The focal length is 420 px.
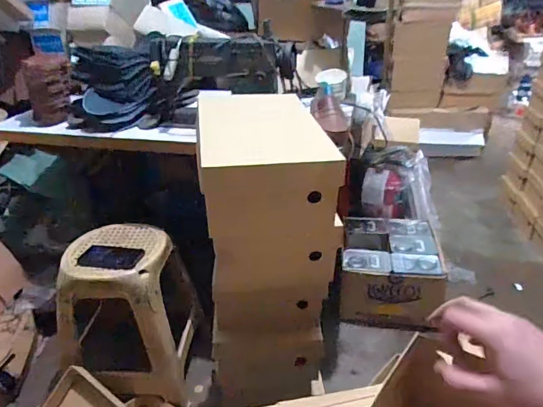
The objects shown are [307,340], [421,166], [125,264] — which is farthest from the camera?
[421,166]

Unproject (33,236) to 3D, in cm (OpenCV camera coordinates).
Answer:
(-79.1, 10.9, 139.0)

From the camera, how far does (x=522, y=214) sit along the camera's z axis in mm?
1799

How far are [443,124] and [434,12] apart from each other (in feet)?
2.014

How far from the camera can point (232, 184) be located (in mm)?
620

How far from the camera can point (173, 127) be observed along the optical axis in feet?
3.907

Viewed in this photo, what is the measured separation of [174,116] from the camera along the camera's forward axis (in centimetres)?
122.1

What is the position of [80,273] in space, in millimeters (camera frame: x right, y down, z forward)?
(-468, 172, 1026)

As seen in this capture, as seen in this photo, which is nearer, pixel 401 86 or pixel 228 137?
pixel 228 137

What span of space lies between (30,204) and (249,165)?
1357 mm

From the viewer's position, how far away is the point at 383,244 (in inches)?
60.35

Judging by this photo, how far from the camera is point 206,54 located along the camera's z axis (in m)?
1.100

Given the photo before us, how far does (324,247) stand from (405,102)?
2.013 meters

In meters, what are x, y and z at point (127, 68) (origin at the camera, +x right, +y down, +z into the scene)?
(-0.414, -0.389, 1.200)

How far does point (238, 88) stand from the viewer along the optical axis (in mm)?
1087

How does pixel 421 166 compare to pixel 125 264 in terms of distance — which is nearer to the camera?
pixel 125 264

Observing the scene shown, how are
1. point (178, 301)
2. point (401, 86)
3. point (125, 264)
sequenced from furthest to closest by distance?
1. point (401, 86)
2. point (178, 301)
3. point (125, 264)

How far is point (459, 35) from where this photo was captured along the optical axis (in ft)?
7.980

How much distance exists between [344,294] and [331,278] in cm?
70.7

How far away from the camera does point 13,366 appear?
1.220 m

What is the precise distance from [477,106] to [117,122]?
6.616 ft

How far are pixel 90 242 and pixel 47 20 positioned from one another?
805 mm

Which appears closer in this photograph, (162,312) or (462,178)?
(162,312)
